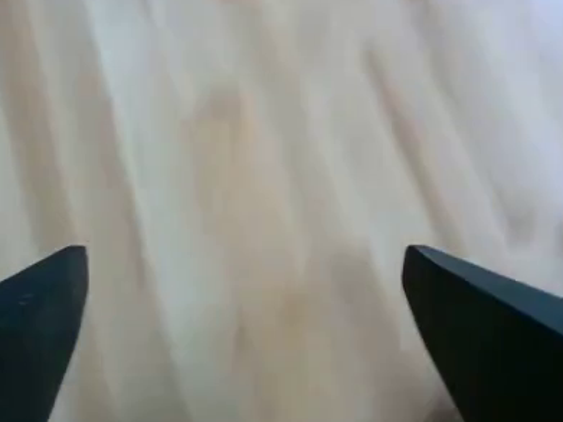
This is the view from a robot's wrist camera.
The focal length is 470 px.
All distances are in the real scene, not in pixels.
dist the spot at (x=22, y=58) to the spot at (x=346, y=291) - 11 inches
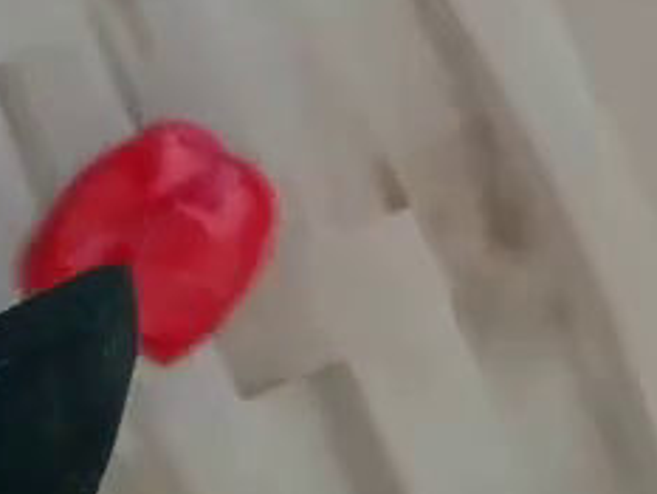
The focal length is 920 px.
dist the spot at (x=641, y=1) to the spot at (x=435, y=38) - 4 inches
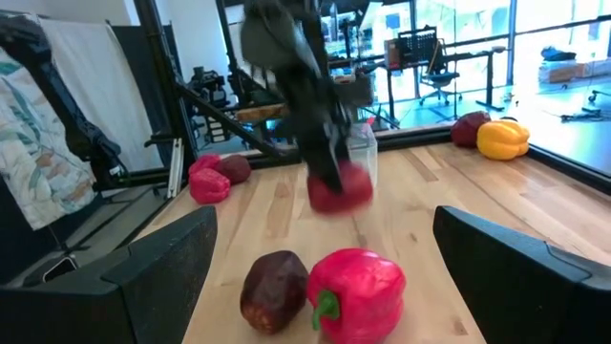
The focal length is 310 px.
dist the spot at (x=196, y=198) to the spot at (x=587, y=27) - 191 inches
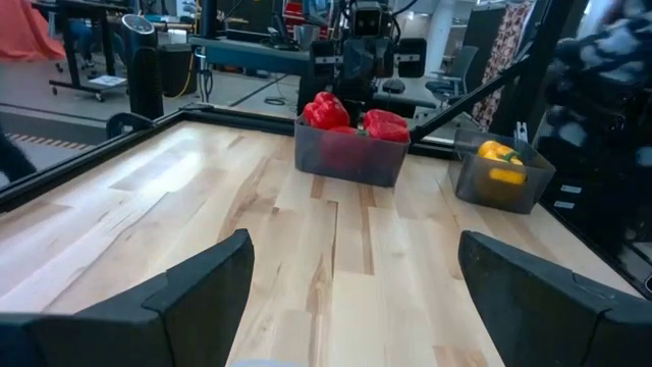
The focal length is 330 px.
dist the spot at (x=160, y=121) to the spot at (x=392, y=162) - 18 inches
